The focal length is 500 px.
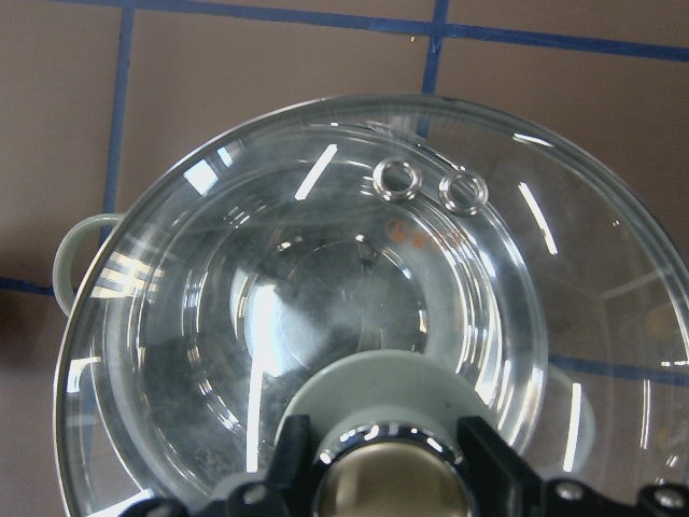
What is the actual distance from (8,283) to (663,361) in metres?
0.46

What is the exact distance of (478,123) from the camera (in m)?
0.19

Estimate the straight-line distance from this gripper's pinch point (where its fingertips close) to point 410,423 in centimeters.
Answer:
3.6

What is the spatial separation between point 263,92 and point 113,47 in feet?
0.41

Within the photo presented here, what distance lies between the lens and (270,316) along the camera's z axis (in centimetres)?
23.9

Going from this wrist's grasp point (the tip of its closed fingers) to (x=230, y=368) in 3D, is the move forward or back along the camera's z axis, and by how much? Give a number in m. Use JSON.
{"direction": "forward", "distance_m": 0.071}

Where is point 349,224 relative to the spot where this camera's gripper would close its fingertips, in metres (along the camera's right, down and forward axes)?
(-0.012, -0.074, 0.064)

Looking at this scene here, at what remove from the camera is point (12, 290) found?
0.41m

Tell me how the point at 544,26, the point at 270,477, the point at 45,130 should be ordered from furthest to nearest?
the point at 45,130, the point at 544,26, the point at 270,477

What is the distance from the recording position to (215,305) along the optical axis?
22.3 centimetres

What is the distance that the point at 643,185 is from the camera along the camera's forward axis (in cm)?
36.4

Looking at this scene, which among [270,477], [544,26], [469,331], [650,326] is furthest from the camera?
[544,26]

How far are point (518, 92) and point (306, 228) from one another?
232 mm

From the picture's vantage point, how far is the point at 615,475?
0.824ft

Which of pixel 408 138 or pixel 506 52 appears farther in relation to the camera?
pixel 506 52

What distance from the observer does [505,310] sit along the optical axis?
0.23 meters

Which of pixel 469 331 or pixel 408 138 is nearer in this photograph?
pixel 408 138

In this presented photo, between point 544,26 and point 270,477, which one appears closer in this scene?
point 270,477

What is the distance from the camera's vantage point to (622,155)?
0.36 metres

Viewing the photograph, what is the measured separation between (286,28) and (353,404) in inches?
12.75

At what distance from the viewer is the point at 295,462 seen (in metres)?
0.13

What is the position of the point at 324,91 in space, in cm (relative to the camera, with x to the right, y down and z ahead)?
(-2.0, -12.6, 38.1)

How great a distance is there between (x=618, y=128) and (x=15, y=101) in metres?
0.47

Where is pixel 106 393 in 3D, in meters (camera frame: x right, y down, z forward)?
(-0.096, 0.055, 0.195)

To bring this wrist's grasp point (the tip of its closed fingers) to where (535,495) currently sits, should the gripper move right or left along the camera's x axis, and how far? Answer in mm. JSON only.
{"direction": "right", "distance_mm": 29}

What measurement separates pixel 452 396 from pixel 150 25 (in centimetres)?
37.8

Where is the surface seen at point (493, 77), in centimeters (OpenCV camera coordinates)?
(10.6, -13.2, 36.9)
